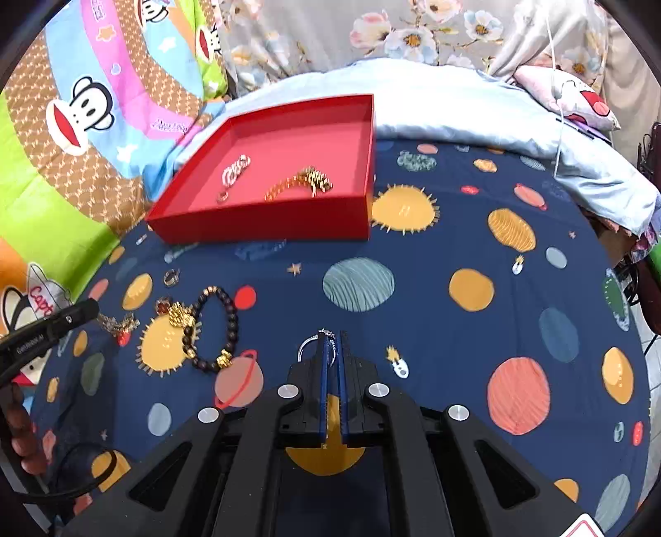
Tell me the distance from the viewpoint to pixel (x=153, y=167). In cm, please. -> 37.9 cm
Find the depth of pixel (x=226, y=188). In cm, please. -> 30.0 cm
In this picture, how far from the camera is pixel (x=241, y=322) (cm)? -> 17.6 cm
